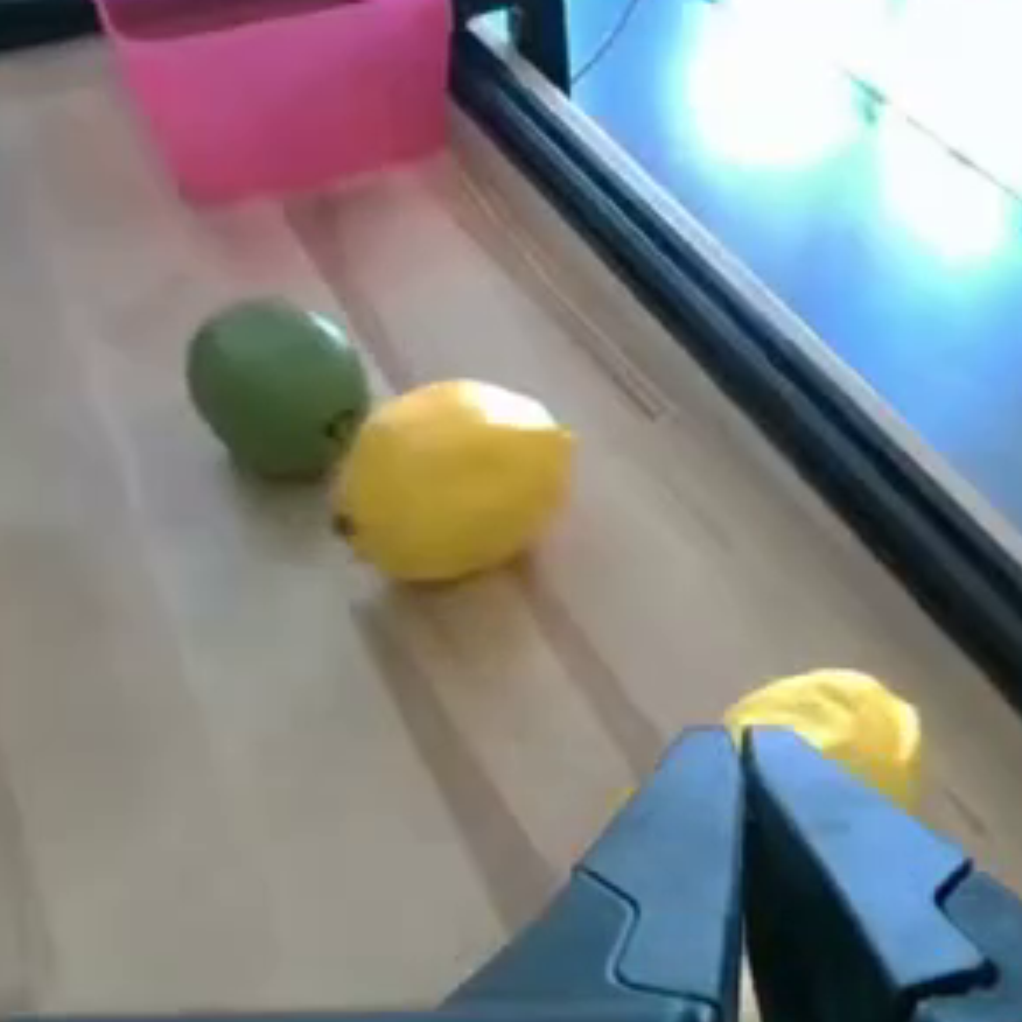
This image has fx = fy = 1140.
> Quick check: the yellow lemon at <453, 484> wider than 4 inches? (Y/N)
N
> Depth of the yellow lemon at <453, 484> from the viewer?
11.5 inches
